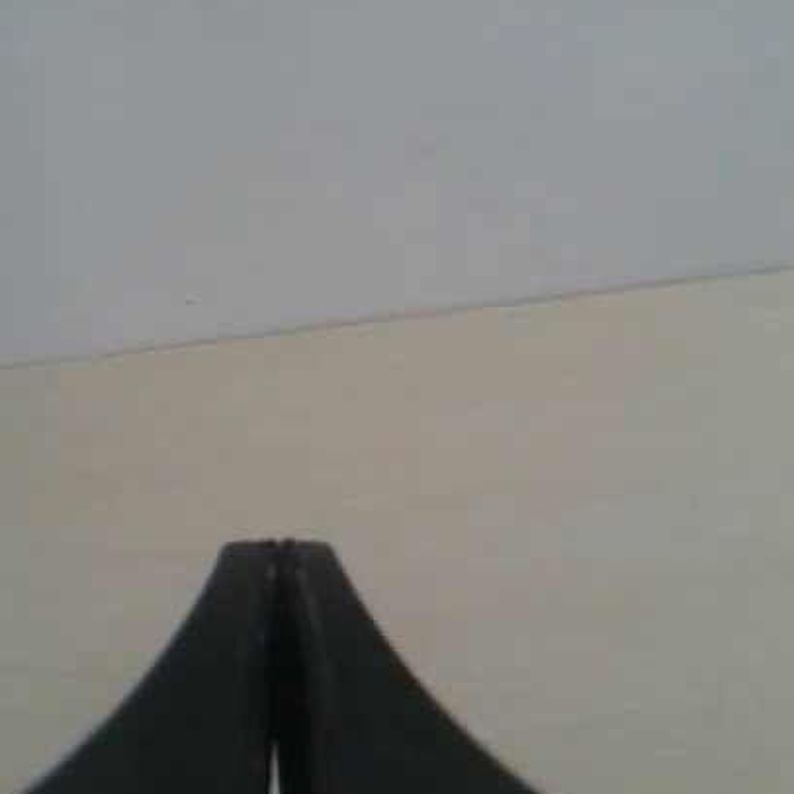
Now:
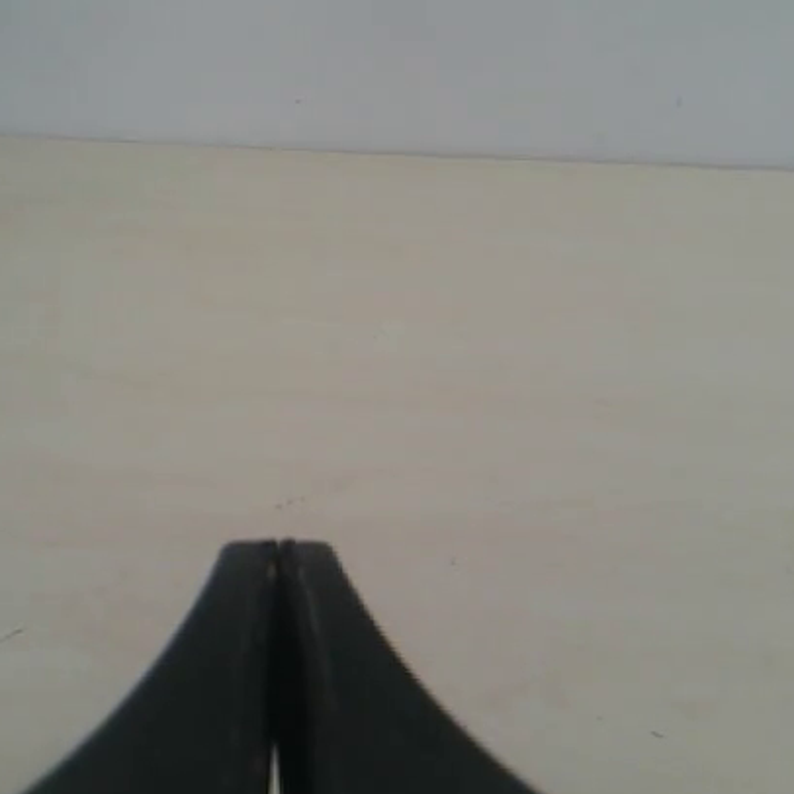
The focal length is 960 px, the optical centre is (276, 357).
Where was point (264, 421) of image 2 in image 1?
hidden
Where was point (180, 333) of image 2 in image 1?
[109, 603]
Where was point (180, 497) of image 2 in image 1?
out of view
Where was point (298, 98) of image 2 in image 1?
[187, 303]
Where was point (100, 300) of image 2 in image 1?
[25, 576]
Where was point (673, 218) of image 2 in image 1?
[557, 367]
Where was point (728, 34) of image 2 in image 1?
[573, 185]
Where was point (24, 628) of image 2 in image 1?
out of view
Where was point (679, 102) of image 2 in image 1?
[542, 248]
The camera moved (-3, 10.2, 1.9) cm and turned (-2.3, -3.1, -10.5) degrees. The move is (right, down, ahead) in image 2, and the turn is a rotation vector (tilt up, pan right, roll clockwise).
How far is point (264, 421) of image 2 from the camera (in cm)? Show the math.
Match in image 1: hidden, so can't triangulate
Depth by eye ~ 42.5 cm
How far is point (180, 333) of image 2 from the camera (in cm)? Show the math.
Match in image 1: (109, 603)
Lens distortion: small
Without the rotation = (109, 603) rotated by (2.3, 3.1, 10.5) degrees = (125, 531)
Shift in y = 531 - 333 = 198 px
Pixels from centre = 531 - 357 = 174 px
Depth = (focal length * move down - pixels from centre * move ahead) / shift = (960 * 10.2 - 174 * 1.9) / 198 = (9792 - 330.6) / 198 = 9461.4 / 198 = 47.8 cm
